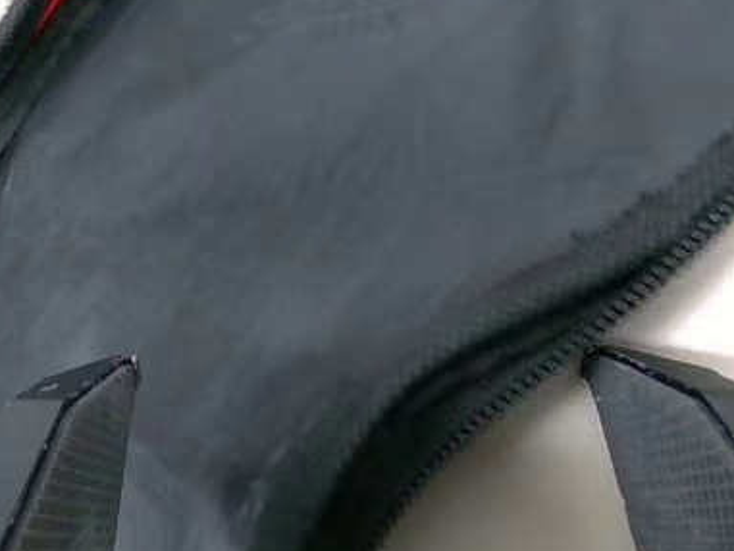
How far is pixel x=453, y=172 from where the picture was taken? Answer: Estimated at 120 millimeters.
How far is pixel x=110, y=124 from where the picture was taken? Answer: Estimated at 160 millimeters.
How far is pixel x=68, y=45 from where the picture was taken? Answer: Estimated at 175 millimeters.
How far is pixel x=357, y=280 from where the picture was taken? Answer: Estimated at 116 millimeters.
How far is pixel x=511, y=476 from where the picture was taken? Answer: Estimated at 105 millimeters.
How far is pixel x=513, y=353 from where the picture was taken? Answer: Estimated at 101 millimeters.
